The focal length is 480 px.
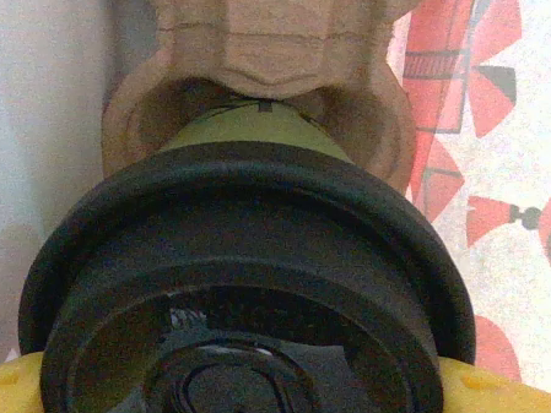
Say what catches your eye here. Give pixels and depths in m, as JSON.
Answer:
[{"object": "takeout coffee", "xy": [247, 223], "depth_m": 0.073}, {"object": "brown pulp carrier", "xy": [270, 15], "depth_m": 0.139}]

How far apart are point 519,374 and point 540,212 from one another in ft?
0.13

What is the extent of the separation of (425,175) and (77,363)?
0.12 meters

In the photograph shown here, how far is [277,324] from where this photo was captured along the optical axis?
0.07 m

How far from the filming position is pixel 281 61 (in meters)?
0.15

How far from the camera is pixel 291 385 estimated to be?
0.08 metres

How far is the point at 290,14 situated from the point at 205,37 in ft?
0.09

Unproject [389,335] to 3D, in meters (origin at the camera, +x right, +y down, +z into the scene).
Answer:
(0.017, 0.019, 0.072)

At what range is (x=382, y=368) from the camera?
0.08 metres

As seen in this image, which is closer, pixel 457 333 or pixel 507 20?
pixel 457 333

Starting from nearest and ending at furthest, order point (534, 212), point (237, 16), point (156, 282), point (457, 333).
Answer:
point (156, 282) < point (457, 333) < point (534, 212) < point (237, 16)

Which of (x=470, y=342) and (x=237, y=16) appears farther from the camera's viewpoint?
(x=237, y=16)

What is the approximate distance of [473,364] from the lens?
9.5 centimetres

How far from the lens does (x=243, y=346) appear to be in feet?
0.24

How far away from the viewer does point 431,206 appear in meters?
0.16

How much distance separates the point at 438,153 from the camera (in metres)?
0.15

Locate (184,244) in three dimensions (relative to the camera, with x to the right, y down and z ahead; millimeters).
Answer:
(-13, 6, 69)
